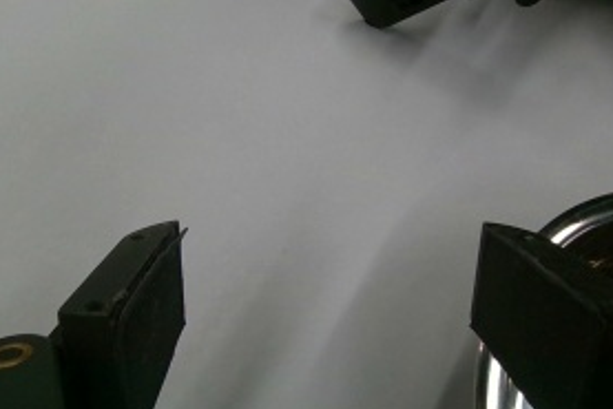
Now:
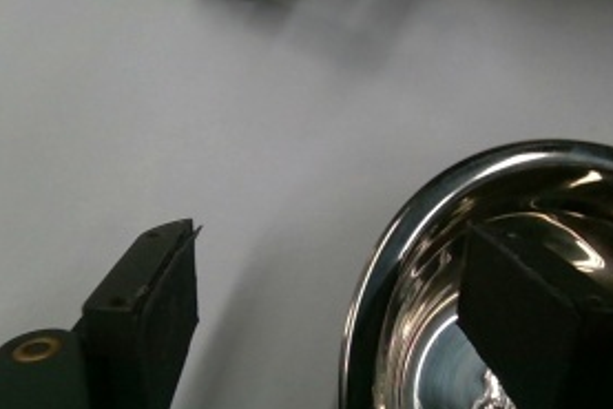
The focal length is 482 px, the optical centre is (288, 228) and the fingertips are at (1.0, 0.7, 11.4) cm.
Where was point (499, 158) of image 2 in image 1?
out of view
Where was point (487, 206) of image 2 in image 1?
[600, 246]
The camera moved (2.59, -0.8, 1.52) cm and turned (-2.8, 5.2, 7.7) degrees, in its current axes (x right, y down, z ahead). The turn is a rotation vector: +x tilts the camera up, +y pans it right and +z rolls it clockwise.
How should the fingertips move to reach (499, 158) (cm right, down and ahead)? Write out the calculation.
Same point in image 1: out of view, so can't triangulate
Depth ~ 12.3 cm
Right of the camera = (x - centre x) * depth / focal length = (499 - 288) * 12.3 / 482 = 5.4 cm
Down from the camera = (y - centre y) * depth / focal length = (158 - 228) * 12.3 / 482 = -1.8 cm
From the fingertips = (right, down, depth) - fingertips = (5.4, -1.8, 12.3) - (1.0, 0.7, 11.4) = (4.4, -2.5, 0.9) cm
Would the fingertips close on that exact spot? no
